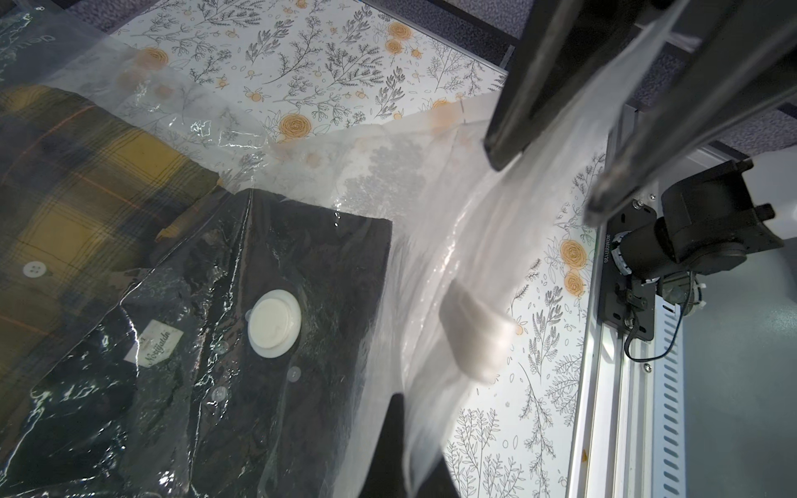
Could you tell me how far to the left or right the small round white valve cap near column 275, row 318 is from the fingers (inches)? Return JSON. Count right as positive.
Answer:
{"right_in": -4.2}
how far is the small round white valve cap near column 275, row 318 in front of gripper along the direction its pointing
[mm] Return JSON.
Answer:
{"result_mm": 123}
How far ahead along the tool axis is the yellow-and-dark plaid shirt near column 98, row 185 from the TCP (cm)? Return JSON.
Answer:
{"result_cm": 17.5}
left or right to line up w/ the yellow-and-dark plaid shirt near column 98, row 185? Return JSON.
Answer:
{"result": "left"}
